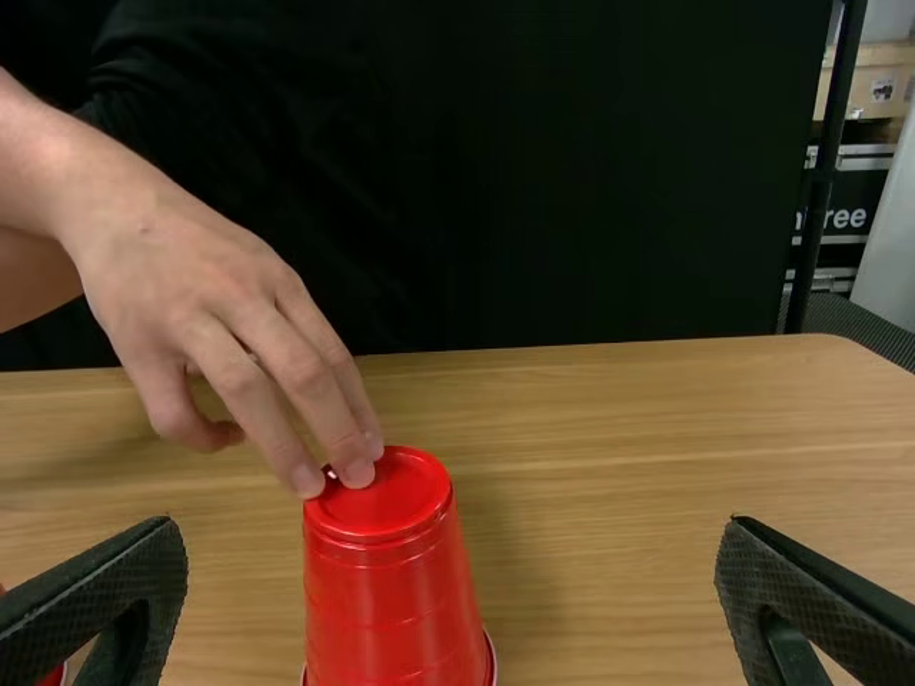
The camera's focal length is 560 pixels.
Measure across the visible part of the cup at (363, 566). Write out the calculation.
Actual size ≈ 7.0 cm
Endpoints: (306, 566), (469, 566)
Apparent size = 469 − 306 = 163 px
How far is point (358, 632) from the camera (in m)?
0.218
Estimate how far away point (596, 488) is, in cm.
41.0
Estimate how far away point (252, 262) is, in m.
0.242
